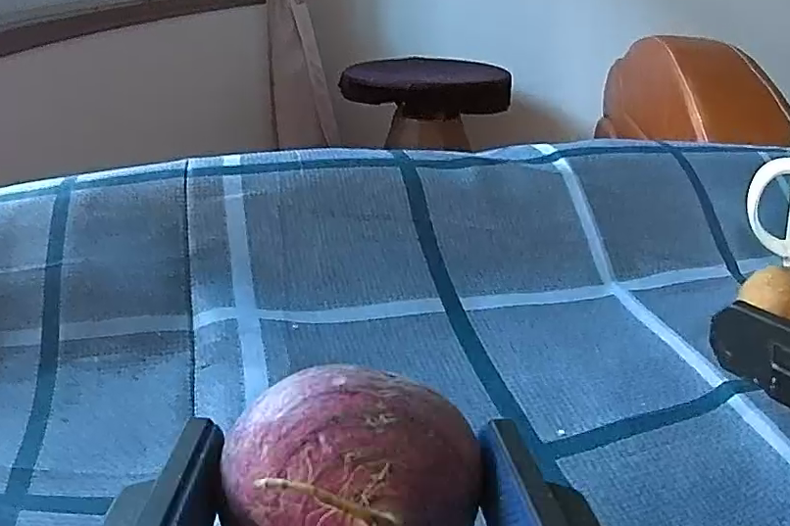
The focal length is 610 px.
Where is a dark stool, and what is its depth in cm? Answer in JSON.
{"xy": [428, 94], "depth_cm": 194.2}
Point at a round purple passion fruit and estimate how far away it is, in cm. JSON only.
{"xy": [352, 469], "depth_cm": 9.2}
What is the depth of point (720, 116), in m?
1.050
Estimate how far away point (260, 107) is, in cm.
230.4
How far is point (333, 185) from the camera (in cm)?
34.5
